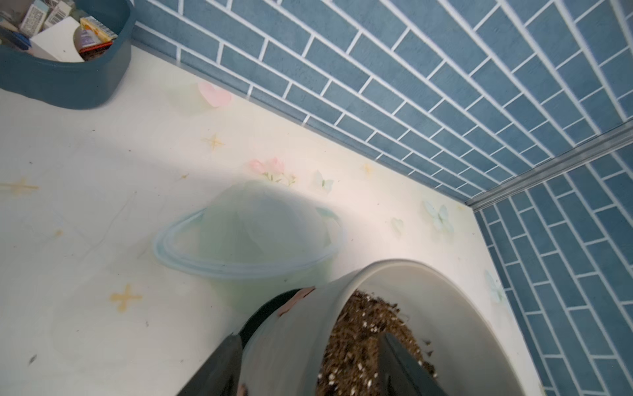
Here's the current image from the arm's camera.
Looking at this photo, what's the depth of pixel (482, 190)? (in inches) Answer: Around 28.0 inches.
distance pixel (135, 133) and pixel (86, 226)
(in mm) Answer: It's about 122 millimetres.
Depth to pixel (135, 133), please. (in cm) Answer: The camera is 27.8 centimetres from pixel (135, 133).
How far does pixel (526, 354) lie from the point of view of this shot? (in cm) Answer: Maybe 54.2 centimetres.
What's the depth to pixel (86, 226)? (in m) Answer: That's 0.218 metres.
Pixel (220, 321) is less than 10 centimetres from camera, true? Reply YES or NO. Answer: NO
